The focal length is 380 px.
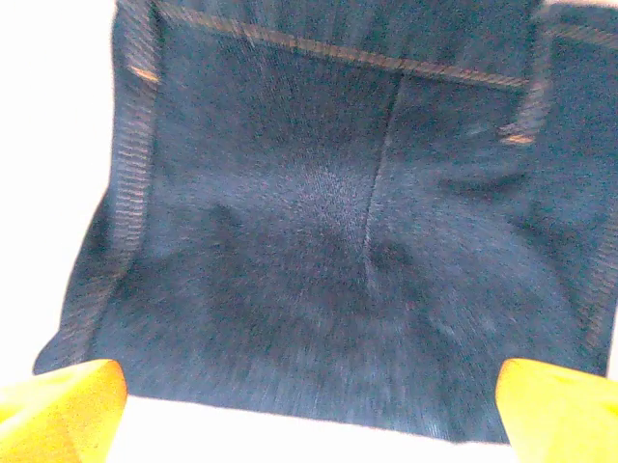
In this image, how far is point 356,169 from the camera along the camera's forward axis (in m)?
0.178

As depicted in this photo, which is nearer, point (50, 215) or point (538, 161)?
point (538, 161)

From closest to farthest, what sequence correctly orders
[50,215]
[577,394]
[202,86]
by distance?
[577,394] < [202,86] < [50,215]

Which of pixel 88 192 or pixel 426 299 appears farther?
pixel 88 192

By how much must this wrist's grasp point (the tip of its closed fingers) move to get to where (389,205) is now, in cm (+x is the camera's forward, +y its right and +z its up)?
(8.9, 3.8, 5.0)

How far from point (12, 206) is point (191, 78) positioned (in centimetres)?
18.6

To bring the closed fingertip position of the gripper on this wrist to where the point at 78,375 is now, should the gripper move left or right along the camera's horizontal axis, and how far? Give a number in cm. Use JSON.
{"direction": "left", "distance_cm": 4.9}

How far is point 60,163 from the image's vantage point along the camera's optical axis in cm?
26.2

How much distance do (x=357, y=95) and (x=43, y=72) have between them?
0.232 m

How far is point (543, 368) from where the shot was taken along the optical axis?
83 millimetres

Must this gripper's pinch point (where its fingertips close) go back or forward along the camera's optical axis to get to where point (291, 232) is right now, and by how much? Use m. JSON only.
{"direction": "forward", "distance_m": 0.090}

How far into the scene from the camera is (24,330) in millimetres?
258

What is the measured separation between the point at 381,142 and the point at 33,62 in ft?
0.836

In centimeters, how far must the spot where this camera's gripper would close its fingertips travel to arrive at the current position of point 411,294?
10.1

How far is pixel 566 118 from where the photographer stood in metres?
0.166

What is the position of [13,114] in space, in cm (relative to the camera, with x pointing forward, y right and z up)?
(26.3, -20.7, 8.5)

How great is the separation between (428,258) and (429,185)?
0.035 meters

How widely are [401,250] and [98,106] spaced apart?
22.9 cm

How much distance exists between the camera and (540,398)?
7.9cm

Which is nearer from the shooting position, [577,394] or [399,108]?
[577,394]

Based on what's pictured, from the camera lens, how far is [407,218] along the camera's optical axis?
7.23 inches

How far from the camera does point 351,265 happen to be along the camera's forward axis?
0.184m

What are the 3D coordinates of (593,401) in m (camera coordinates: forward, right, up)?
(0.070, 0.053, -0.031)

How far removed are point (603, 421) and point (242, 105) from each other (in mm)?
162

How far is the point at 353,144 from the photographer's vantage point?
17.6cm

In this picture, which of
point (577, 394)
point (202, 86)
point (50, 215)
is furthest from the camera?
point (50, 215)

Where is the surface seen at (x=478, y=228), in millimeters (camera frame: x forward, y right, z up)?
(179, 80, 4)
